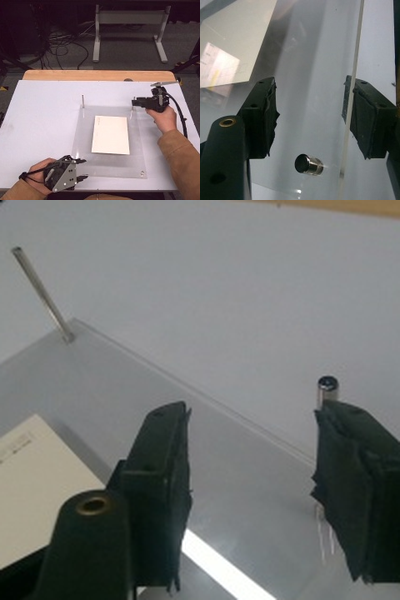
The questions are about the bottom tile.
<question>Compare the depth of point (177, 509) and point (14, 344); which is closer to the camera? Answer in a sentence.</question>
<answer>Point (177, 509) is closer.</answer>
<question>Point (146, 464) and point (308, 202): distance? A rough figure will do. Tell me briefly.</question>
<answer>Somewhere around 31 centimetres.</answer>
<question>Quick one: depth of point (146, 464)? A rough figure will do. Tell me briefly.</question>
<answer>8 centimetres or so.</answer>
<question>Distance of point (2, 453) from the lens? A rough figure will do. Tell me briefly.</question>
<answer>26 centimetres, roughly.</answer>
<question>What's the camera's distance to point (48, 464)? A rough figure will do. Answer in a sentence.</question>
<answer>It's 24 centimetres away.</answer>
<question>For this image, determine the depth of point (308, 202). A rough figure will do. Tell me briefly.</question>
<answer>32 centimetres.</answer>
